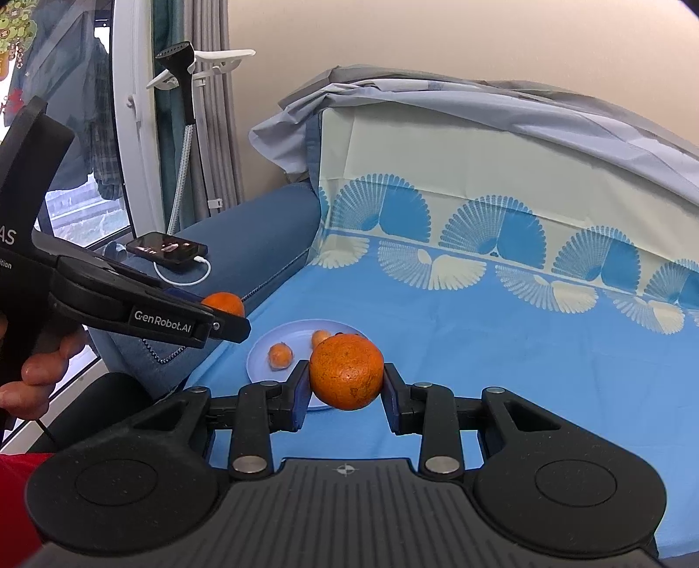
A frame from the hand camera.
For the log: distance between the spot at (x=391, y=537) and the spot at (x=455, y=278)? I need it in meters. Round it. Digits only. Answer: 0.74
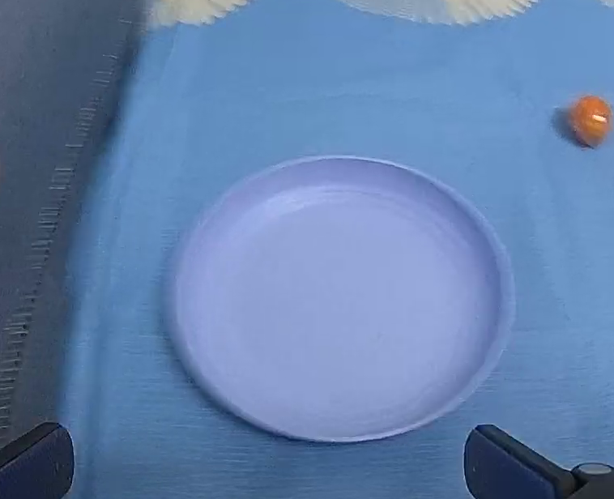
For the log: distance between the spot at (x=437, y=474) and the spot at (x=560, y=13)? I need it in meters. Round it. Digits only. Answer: 0.49
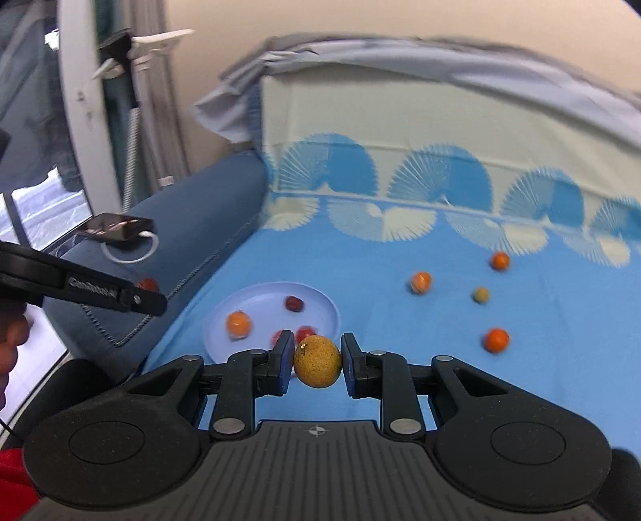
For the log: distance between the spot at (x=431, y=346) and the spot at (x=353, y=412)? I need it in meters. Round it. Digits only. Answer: 0.15
